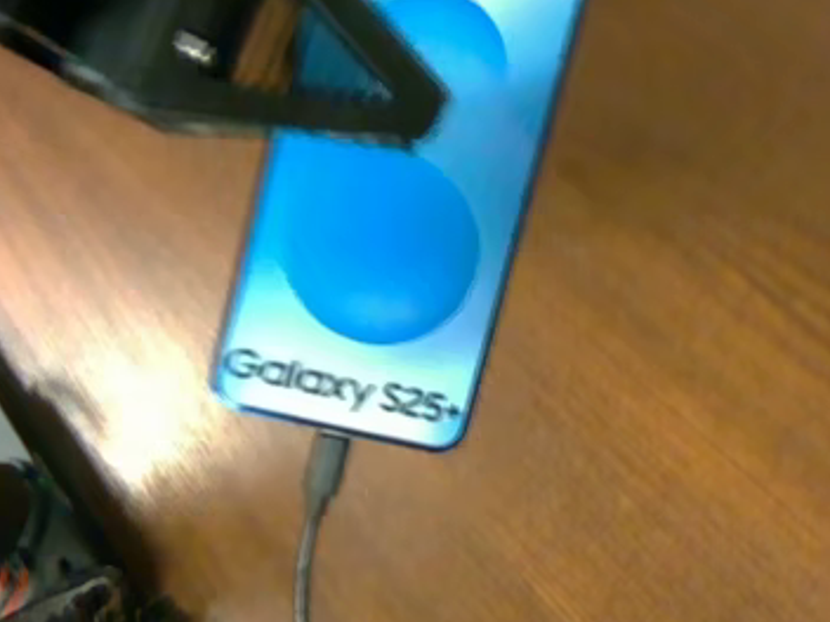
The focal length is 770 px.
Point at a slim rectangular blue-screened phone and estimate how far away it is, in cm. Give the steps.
Position in the image: (385, 222)
Edge pixels: (276, 134), (527, 199)
Span in pixels = √((527 - 276)² + (199 - 134)²) = 259 px
Physical span ≈ 7.3 cm
Depth = focal length · physical span / span in pixels = 770 · 7.3 / 259 = 21.7 cm
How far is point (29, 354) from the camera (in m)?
0.492
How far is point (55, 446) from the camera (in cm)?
46.0
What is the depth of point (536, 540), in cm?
35.9
